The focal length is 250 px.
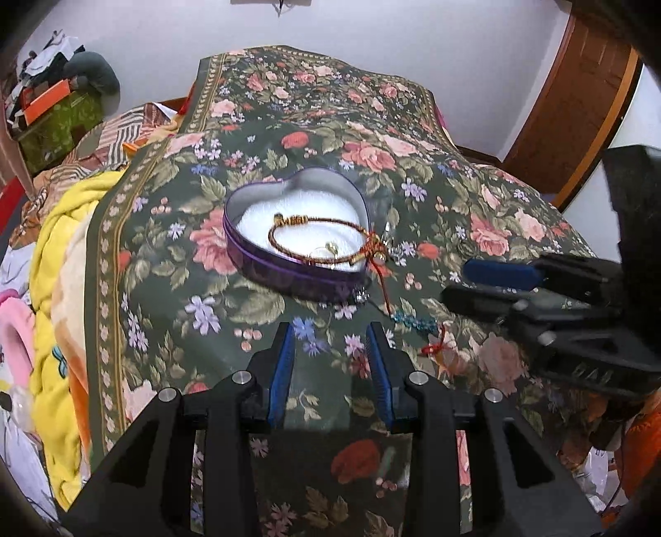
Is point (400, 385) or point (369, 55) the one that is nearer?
point (400, 385)

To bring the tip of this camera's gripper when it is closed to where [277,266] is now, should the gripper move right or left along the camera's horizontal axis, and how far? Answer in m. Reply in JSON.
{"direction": "left", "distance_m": 0.031}

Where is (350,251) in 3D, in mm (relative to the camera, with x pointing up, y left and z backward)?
(9, -11, -152)

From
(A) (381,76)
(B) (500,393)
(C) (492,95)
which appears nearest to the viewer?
(B) (500,393)

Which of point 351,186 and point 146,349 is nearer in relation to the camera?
point 146,349

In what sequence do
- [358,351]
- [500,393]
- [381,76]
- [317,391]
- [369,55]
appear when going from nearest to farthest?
[500,393] < [317,391] < [358,351] < [381,76] < [369,55]

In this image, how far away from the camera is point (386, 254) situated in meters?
0.20

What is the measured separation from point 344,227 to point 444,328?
0.334 ft

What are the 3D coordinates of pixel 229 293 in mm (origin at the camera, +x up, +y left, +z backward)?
(-17, 64, -149)

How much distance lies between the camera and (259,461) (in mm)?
94

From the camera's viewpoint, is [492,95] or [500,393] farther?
[492,95]

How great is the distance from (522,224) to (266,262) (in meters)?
0.29

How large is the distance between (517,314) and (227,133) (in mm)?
303

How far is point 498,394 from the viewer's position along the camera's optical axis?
0.207 feet

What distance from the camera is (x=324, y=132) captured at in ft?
0.81

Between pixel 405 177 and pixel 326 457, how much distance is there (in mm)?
236

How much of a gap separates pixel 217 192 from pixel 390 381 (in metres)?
0.20

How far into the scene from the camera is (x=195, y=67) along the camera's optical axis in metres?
0.91

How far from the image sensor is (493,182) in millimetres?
291

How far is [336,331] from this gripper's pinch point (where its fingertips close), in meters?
0.02

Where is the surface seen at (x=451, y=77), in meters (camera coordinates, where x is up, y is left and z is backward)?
(1.262, -0.799, -1.210)

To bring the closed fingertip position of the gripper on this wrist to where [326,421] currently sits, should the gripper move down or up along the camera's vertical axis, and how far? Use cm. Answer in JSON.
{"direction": "down", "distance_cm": 4.5}

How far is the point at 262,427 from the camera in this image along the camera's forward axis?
0.212 ft

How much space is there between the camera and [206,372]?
11.6 cm

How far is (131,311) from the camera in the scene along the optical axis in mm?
131

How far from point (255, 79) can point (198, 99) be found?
14.8 cm

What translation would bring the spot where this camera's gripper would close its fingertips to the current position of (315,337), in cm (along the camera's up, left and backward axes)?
(-0.6, 0.9, -1.3)
